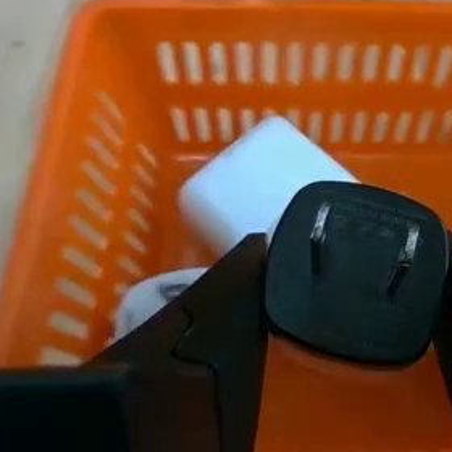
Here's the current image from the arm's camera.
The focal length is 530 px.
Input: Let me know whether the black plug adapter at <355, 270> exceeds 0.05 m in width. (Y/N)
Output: N.
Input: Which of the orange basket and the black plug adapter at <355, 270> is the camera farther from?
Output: The orange basket.
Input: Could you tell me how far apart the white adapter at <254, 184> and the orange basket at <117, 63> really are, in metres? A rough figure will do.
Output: About 0.05 m.
